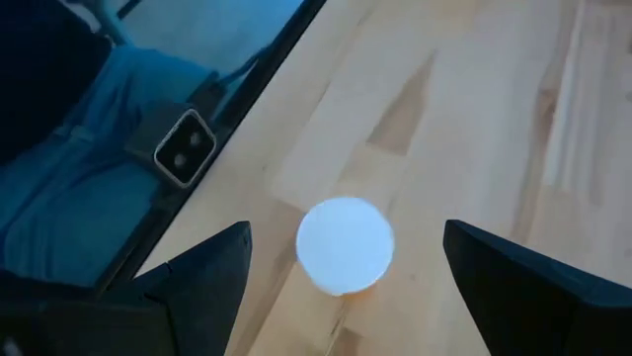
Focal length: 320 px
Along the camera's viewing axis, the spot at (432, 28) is 29.9 cm out.
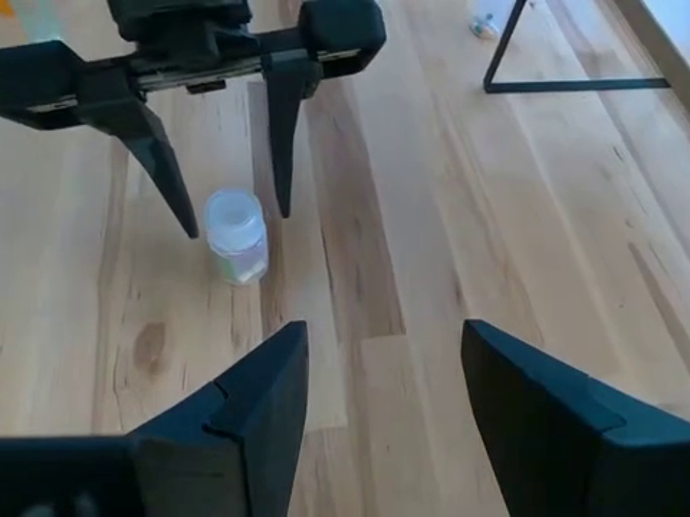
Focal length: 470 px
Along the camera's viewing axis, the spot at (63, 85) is 19.6 cm out.
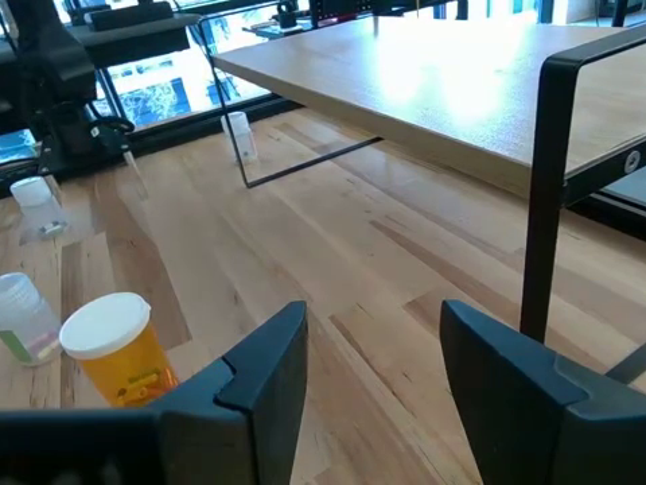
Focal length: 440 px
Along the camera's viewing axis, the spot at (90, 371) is 23.1 cm out.
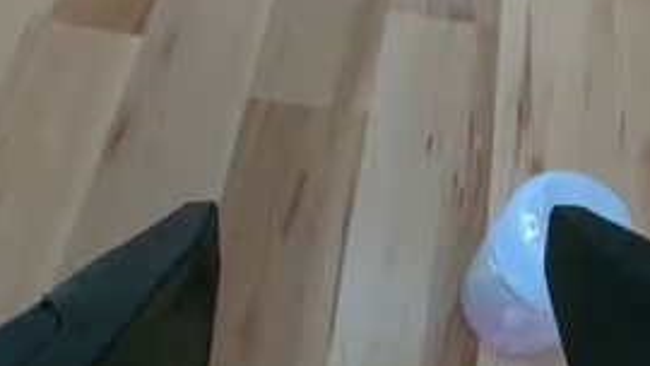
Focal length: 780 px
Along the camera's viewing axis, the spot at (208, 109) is 27.5 cm out.
